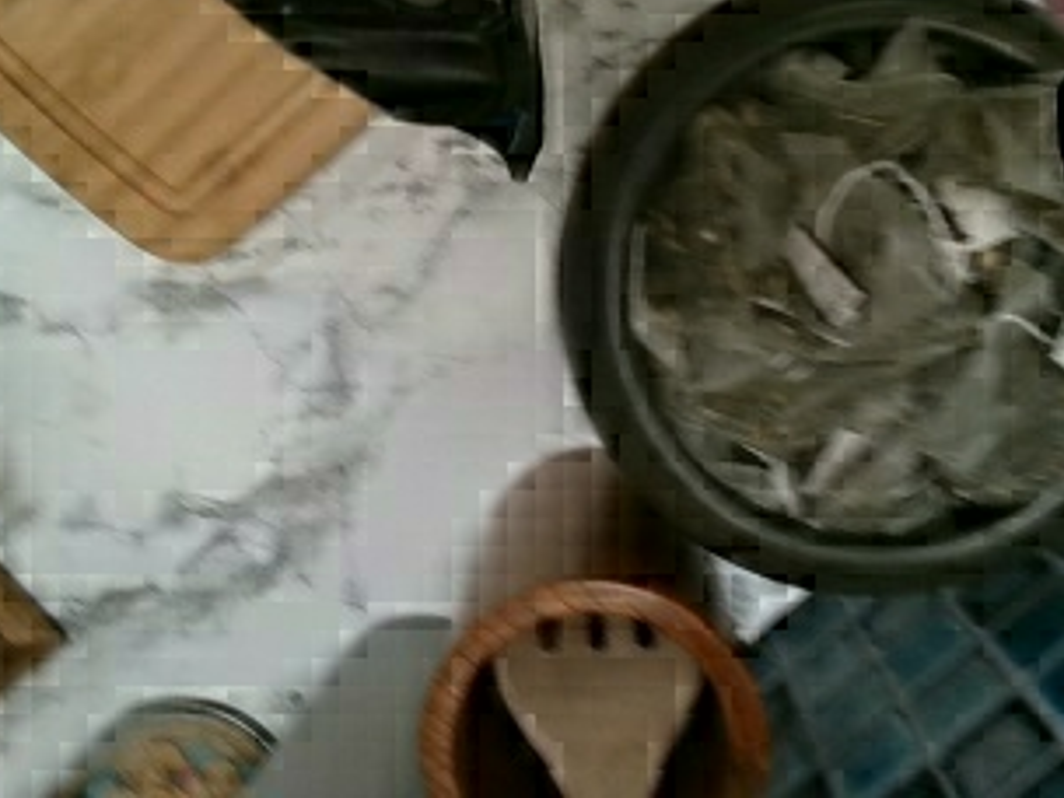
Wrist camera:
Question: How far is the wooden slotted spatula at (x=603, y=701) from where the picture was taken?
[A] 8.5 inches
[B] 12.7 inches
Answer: [B] 12.7 inches

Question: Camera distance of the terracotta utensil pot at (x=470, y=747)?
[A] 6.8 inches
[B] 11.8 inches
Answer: [B] 11.8 inches

